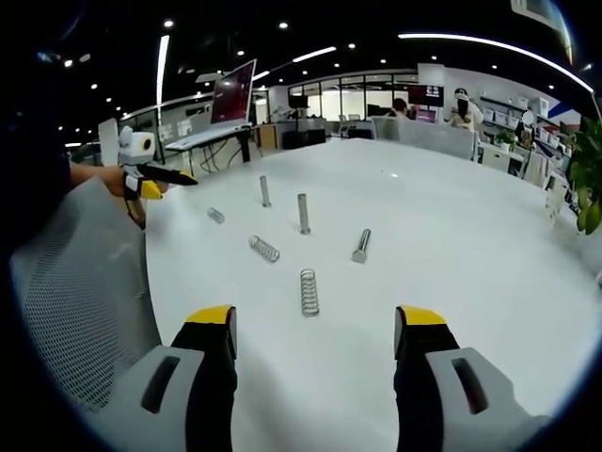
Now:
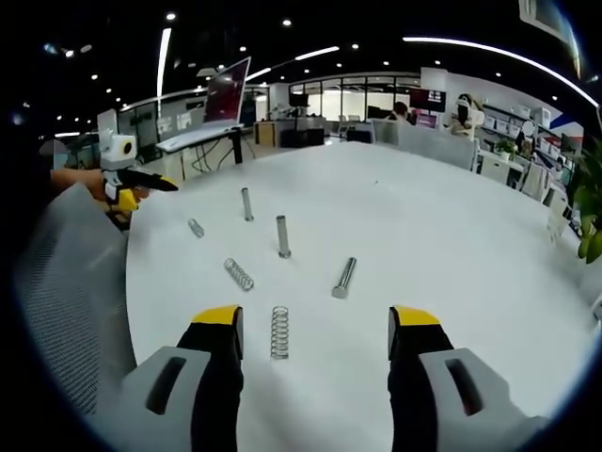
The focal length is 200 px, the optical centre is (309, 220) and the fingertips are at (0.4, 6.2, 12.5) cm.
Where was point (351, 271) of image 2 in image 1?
[367, 240]
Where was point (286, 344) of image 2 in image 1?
[316, 302]
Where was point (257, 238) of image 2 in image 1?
[276, 221]
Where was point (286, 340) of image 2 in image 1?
[315, 299]
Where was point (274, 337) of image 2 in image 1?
[304, 296]
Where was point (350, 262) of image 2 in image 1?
[365, 232]
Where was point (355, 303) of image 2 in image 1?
[373, 269]
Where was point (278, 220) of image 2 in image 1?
[300, 197]
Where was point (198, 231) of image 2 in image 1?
[219, 217]
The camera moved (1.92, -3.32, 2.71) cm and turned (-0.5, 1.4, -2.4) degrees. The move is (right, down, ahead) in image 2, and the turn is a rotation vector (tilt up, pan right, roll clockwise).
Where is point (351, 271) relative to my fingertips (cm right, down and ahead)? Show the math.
Same point in image 1: (367, 240)
Lens distortion: small
Without the rotation = (367, 240) rotated by (0.5, -1.4, 2.4) degrees = (361, 240)
Disparity in y = 240 - 271 = -31 px
Pixels from centre = 240 - 220 = 20 px
Depth = (focal length * move down - pixels from centre * move ahead) / disparity = (200 * (-3.32) - 20 * 2.71) / (-31) = (-664 - 54.2) / (-31) = -718.2 / (-31) = 23.2 cm
Right of the camera ≈ 5.1 cm
Down from the camera ≈ 6.1 cm
Offset = (right, down, depth) - fingertips = (5.1, 6.1, 23.2) - (0.4, 6.2, 12.5) = (4.7, -0.1, 10.7) cm
Between the fingers? no
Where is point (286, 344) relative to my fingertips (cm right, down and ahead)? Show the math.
Same point in image 1: (316, 302)
Lens distortion: too large to triangulate
Estimated depth ≈ 15.4 cm
Right of the camera ≈ -2.1 cm
Down from the camera ≈ 11.1 cm
Offset = (right, down, depth) - fingertips = (-2.1, 11.1, 15.4) - (0.4, 6.2, 12.5) = (-2.5, 4.9, 2.9) cm
Between the fingers? no
